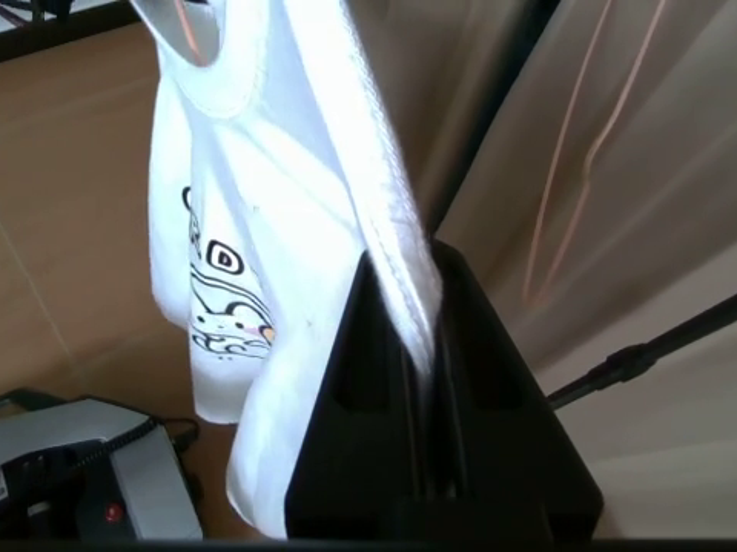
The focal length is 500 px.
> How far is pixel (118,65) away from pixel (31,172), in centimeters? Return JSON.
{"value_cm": 46.1}
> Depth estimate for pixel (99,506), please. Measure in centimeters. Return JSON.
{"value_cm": 92.5}
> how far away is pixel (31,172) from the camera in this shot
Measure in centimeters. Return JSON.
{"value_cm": 137.2}
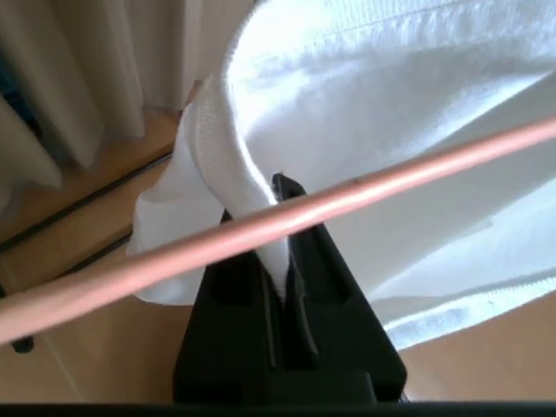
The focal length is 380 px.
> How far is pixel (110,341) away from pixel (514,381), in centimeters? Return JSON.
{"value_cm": 123.5}
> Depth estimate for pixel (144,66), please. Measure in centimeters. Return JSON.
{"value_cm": 94.4}
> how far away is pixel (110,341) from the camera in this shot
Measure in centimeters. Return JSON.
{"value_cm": 98.6}
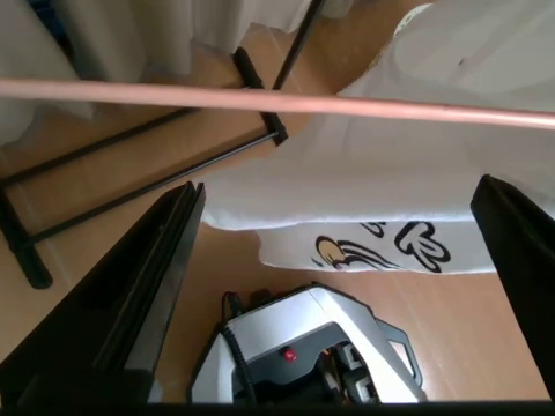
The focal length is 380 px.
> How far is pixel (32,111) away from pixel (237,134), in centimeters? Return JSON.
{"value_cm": 51.8}
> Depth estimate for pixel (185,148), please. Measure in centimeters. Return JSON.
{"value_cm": 112.4}
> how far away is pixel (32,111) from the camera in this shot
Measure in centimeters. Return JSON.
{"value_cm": 98.6}
